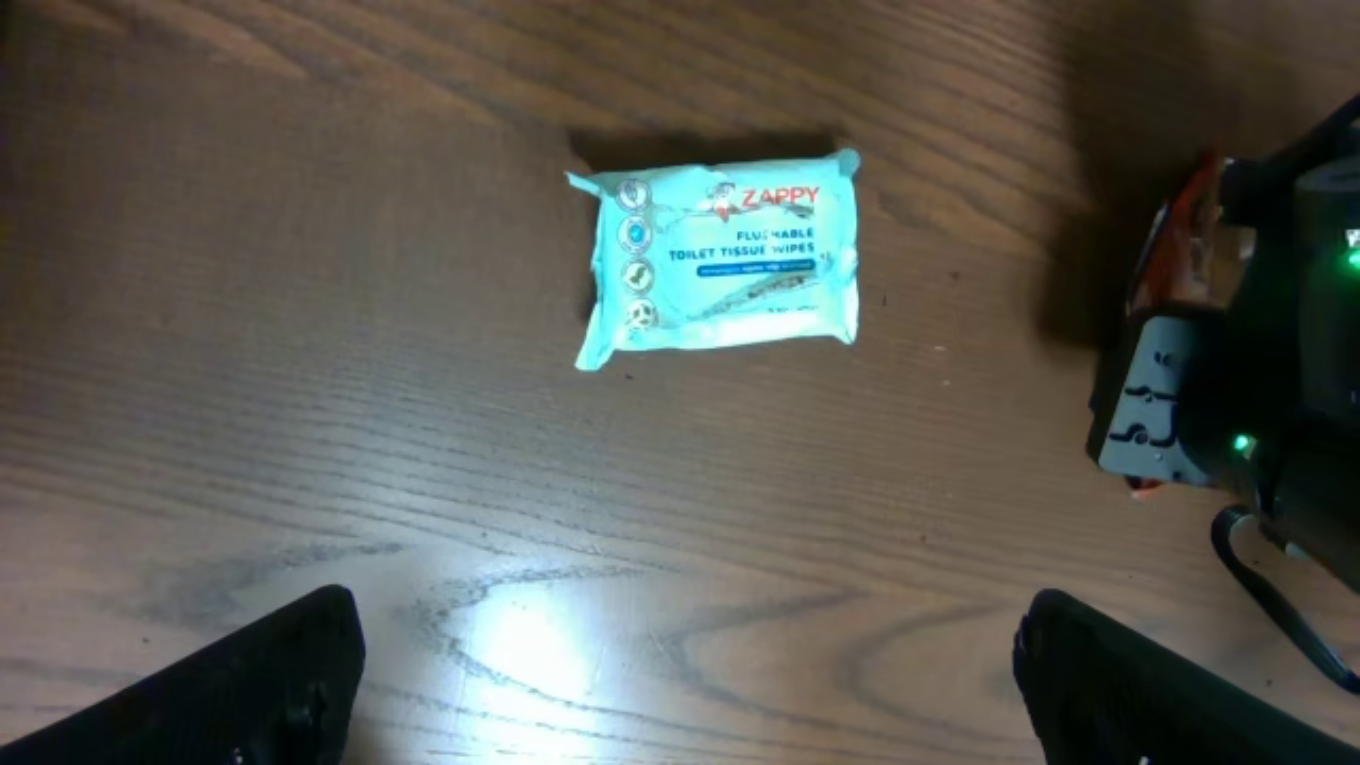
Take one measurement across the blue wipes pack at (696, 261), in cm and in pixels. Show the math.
Actual size ≈ 10.9 cm
Opposite edges: (593, 271), (856, 247)
Size in pixels = √((856 − 593)² + (271 − 247)²) = 264 px
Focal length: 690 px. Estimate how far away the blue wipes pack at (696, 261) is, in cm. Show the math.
Depth = focal length × actual size ÷ size in pixels = 690 × 10.9 ÷ 264 = 28.5 cm
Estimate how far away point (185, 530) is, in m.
0.279
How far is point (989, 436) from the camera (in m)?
0.352
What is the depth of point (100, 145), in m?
0.250
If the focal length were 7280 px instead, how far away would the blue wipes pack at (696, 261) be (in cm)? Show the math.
Depth = focal length × actual size ÷ size in pixels = 7280 × 10.9 ÷ 264 = 300.6 cm
